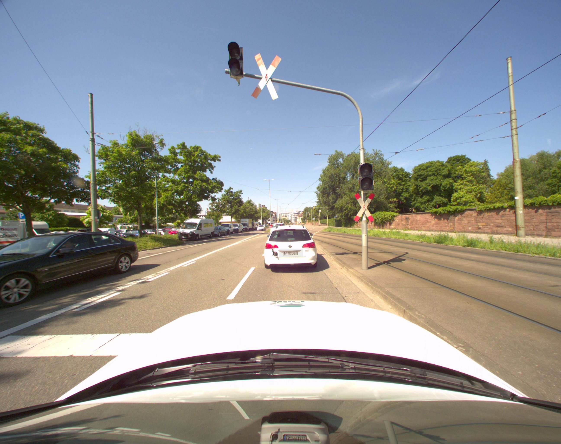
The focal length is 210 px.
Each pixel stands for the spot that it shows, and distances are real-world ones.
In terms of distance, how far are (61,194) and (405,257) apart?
26461 mm

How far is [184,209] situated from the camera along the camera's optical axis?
28.4m

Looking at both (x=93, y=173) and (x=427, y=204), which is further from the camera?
(x=427, y=204)

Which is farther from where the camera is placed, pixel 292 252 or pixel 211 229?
pixel 211 229

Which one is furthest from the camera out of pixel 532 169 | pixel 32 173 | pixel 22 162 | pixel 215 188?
pixel 532 169

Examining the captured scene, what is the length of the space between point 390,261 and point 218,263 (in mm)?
6349

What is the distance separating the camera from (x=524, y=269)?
5.55 m

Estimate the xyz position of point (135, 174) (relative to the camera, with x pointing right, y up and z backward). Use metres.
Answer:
(-11.30, 3.45, -15.94)

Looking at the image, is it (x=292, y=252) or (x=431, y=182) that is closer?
(x=292, y=252)

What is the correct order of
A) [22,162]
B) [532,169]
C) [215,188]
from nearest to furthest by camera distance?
[22,162] → [215,188] → [532,169]

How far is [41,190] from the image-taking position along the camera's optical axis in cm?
1791

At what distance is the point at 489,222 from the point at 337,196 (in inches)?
1374

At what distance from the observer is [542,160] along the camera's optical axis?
5213 cm

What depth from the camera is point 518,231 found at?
13.2m

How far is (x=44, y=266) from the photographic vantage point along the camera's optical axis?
15.9ft

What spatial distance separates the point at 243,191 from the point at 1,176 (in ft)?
126

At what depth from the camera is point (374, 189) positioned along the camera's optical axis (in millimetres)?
42588

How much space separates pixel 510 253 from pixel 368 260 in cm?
558

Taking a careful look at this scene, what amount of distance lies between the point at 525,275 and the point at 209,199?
112 ft

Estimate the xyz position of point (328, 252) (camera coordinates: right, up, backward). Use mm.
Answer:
(2129, -1488, -10046)

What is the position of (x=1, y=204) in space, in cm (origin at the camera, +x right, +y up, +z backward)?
(-2010, 111, -1492)

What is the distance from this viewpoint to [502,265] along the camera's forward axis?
6289 mm

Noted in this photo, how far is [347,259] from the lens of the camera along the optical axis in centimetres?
791
